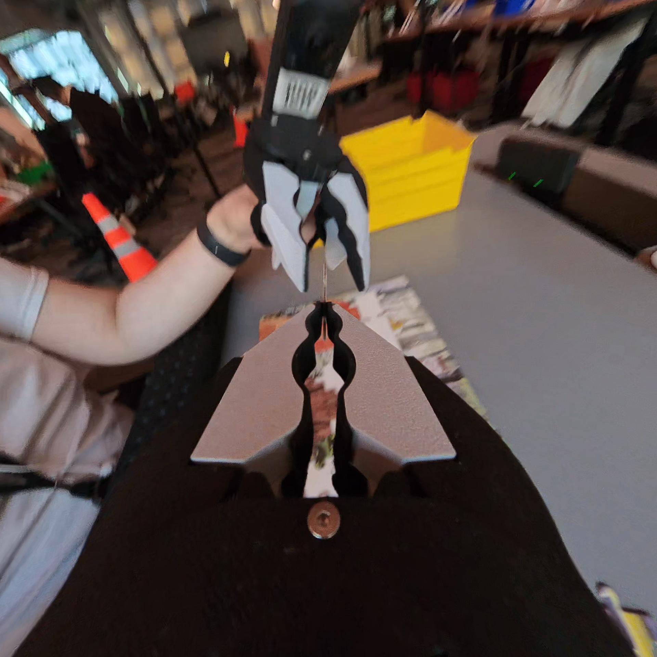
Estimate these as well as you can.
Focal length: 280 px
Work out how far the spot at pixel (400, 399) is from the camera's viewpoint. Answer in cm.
Around 7.9 cm.
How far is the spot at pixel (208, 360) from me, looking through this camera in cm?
Around 34.9 cm.
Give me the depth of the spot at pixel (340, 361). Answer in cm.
Around 10.4 cm.
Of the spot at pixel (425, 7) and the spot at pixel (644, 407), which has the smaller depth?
The spot at pixel (644, 407).
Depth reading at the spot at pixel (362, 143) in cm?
Around 56.0 cm.
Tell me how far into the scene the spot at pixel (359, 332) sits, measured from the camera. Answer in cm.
Around 10.8 cm.
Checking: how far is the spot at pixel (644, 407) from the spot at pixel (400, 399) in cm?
Around 27.0 cm.
